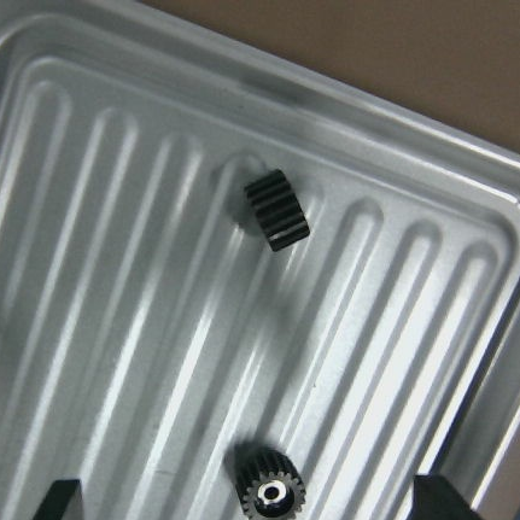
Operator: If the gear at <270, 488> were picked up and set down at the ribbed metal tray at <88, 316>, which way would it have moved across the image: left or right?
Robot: left
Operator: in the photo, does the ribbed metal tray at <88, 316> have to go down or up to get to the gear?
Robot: down
